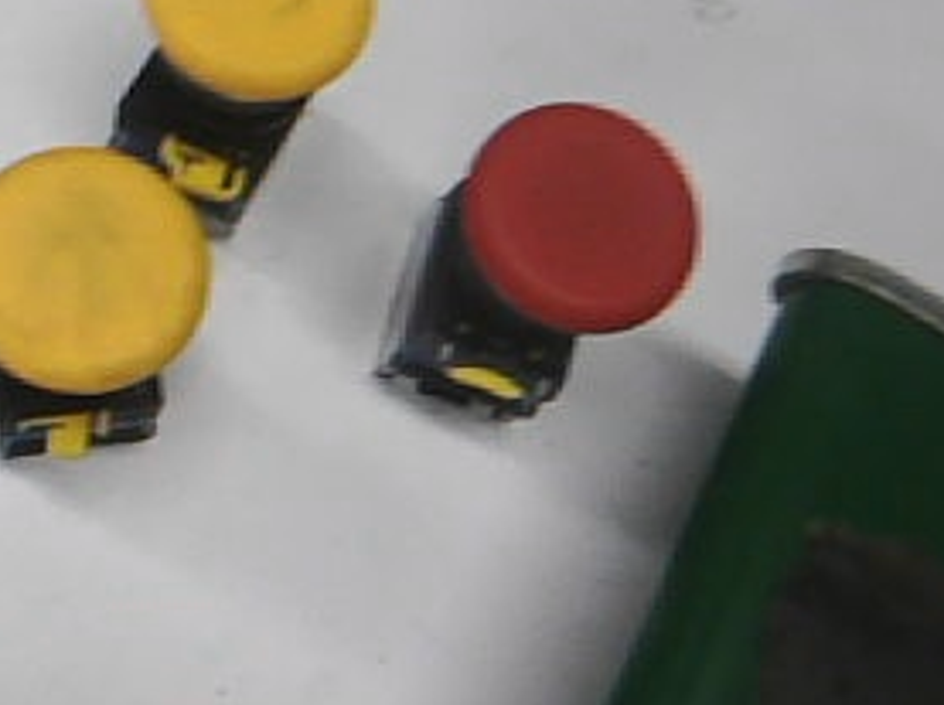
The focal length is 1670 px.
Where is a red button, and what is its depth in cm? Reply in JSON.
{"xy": [584, 226], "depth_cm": 26.2}
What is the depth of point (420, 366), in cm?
30.2
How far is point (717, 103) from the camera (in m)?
0.356
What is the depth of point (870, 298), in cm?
27.1
